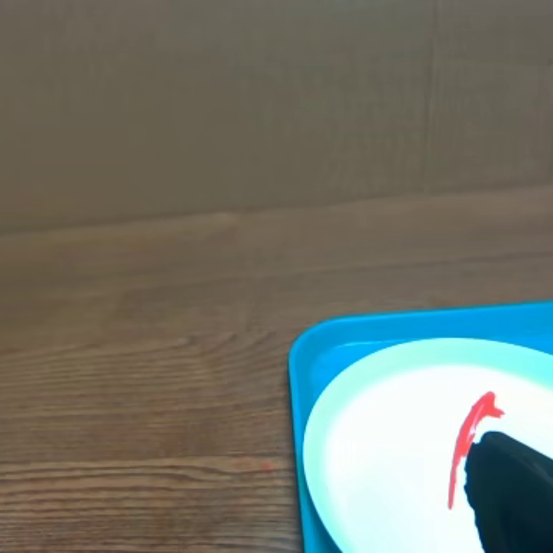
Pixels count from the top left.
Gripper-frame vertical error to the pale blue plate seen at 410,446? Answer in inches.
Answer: down by 5.4 inches
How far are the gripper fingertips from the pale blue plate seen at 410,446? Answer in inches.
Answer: 8.8 inches
